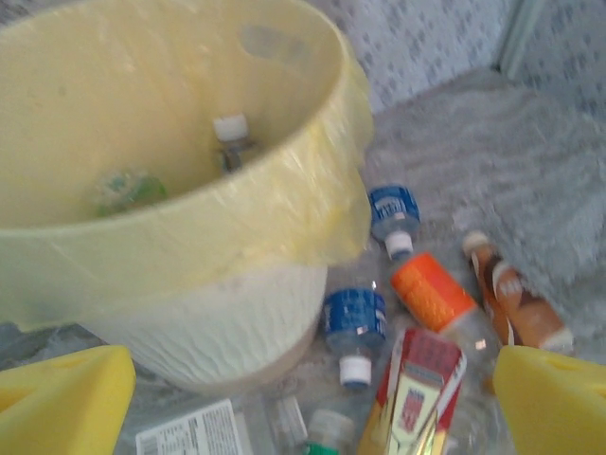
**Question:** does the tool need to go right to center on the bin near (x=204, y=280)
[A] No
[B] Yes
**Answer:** A

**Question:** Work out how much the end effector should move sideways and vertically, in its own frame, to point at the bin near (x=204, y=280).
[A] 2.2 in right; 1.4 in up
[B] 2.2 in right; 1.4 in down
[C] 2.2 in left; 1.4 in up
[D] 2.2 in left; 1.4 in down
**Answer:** D

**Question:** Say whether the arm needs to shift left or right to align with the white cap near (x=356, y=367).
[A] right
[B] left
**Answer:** A

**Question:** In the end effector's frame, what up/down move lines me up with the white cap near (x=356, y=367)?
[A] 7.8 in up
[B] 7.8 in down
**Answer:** B

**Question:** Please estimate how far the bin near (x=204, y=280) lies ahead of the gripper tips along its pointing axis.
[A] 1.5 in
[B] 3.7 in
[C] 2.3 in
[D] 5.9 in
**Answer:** B

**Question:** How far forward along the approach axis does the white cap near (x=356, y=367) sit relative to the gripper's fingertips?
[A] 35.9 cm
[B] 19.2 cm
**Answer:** B

